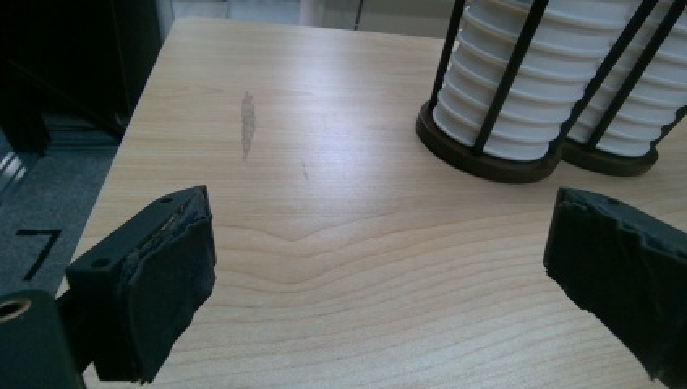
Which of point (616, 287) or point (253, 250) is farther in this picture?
point (253, 250)

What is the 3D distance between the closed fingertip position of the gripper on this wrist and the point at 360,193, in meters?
0.09

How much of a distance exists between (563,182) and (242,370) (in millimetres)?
241

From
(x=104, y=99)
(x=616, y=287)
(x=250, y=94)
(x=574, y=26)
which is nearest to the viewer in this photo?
(x=616, y=287)

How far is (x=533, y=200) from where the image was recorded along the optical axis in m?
0.23

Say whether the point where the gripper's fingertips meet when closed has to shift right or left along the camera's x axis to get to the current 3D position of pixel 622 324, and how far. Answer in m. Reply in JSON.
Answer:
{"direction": "right", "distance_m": 0.046}

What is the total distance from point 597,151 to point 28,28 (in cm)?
153.6

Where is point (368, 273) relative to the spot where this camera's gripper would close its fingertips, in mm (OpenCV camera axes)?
(2, 29, 50)

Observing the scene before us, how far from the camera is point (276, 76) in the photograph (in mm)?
314

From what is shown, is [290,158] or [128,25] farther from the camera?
[128,25]

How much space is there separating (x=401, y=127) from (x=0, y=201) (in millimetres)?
1382

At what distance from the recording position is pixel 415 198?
210 mm

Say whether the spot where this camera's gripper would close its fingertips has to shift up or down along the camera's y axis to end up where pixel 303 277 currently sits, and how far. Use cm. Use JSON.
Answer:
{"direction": "down", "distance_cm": 3.0}

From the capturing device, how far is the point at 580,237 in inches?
3.07

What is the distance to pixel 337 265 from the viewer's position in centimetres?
16.5

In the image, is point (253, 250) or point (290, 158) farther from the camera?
point (290, 158)

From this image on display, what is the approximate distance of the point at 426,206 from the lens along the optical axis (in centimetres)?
20.6

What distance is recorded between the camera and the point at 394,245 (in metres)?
0.18

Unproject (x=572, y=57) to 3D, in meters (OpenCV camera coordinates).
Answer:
(0.125, -0.075, 0.190)

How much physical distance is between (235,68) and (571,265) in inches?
12.10

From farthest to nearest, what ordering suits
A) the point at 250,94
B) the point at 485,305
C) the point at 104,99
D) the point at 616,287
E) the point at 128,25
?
the point at 104,99, the point at 128,25, the point at 250,94, the point at 485,305, the point at 616,287

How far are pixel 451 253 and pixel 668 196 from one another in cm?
19.9

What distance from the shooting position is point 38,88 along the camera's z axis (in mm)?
1138

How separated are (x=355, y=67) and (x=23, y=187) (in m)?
1.33

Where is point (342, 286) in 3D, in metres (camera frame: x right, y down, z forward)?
(0.000, 0.041, 0.156)

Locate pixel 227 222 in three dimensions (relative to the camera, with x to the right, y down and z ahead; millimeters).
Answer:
(-58, 14, 175)

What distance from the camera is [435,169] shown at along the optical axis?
0.24 meters
